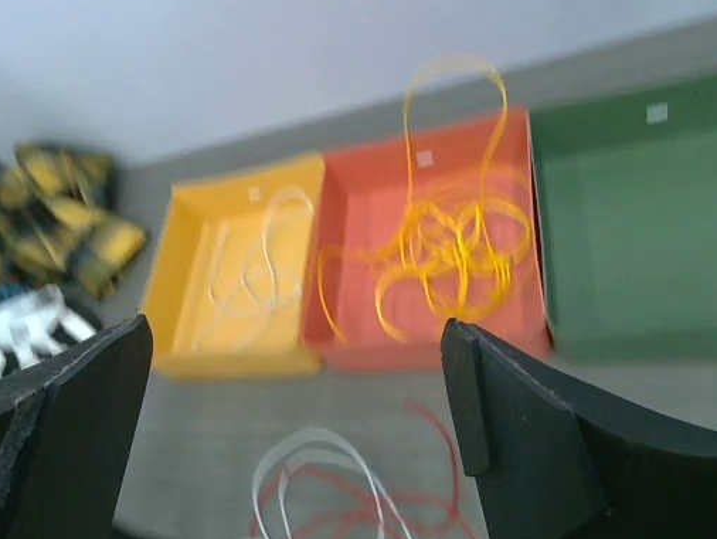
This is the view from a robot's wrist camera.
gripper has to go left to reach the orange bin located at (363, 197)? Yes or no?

no

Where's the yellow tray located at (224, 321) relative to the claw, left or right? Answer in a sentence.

With respect to the fingers, the yellow tray located at (224, 321) is located on the left.

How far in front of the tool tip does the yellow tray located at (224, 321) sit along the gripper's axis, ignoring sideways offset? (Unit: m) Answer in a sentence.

For the fingertips to be even with the yellow tray located at (224, 321), the arm must advance 0.240 m.

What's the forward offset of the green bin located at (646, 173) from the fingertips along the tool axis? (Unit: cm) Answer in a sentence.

In the pointing direction, the distance still to close between the jaws and the green bin located at (646, 173) is 26.4 cm.

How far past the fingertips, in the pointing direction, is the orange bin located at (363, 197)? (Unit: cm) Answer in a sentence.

The approach-axis offset between the TCP and the orange bin located at (363, 197) is 33.5 cm.

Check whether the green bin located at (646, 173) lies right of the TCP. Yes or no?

yes

